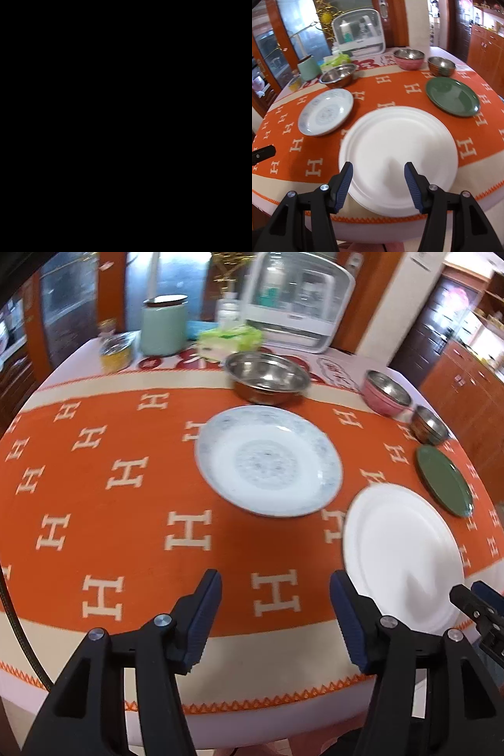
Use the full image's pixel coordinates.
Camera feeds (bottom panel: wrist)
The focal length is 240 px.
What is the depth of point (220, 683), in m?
0.171
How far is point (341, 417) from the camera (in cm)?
40.8
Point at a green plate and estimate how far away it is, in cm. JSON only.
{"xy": [445, 481], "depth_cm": 39.9}
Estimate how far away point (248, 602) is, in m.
0.215
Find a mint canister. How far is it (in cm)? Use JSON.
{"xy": [164, 326], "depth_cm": 33.2}
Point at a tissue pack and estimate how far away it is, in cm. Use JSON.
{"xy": [230, 339], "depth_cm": 37.3}
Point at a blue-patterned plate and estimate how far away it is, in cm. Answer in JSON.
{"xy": [269, 461], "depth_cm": 29.9}
